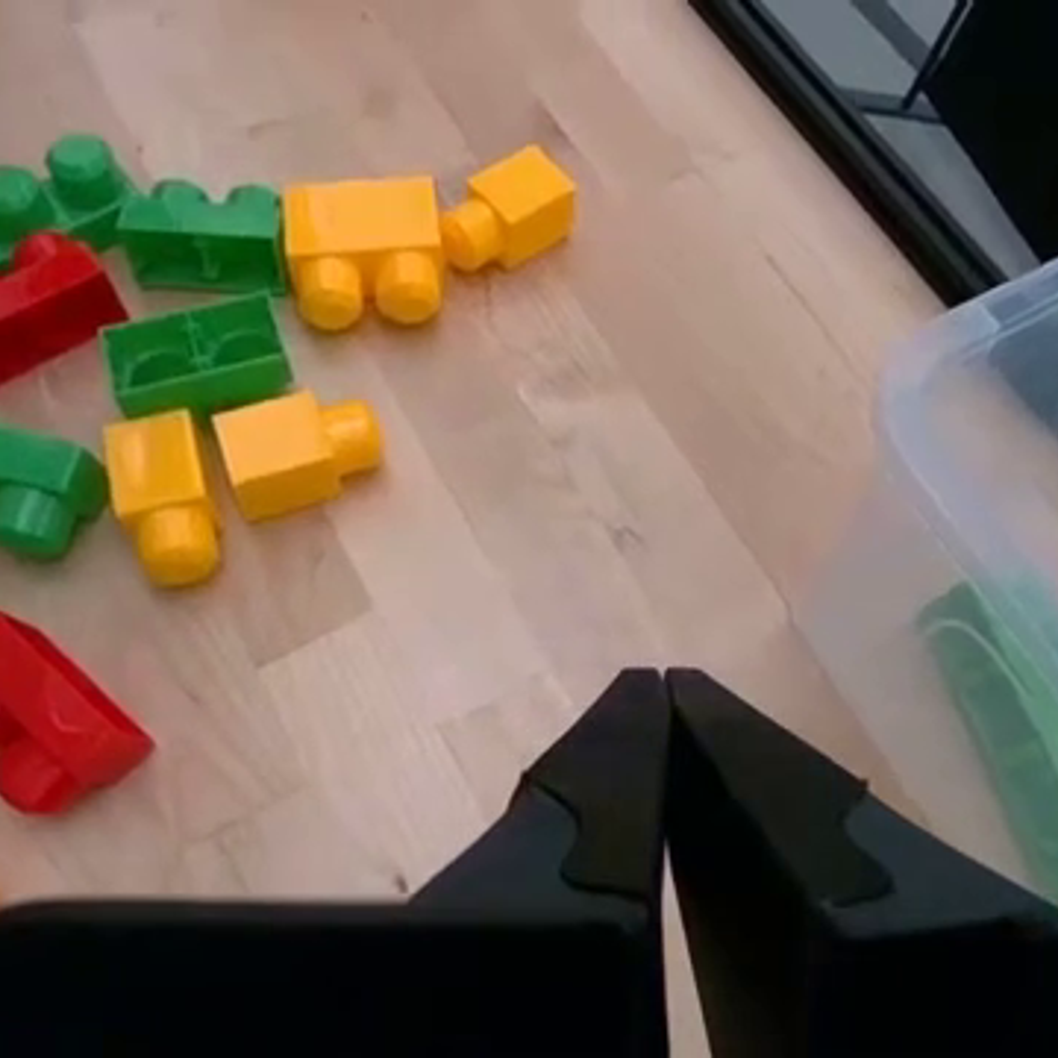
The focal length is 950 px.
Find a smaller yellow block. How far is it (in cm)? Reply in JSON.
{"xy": [151, 445], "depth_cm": 34.0}
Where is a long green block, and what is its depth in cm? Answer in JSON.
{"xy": [7, 483], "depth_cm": 33.2}
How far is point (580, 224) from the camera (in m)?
0.446
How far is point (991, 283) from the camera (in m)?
0.433
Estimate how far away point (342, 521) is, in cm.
36.9
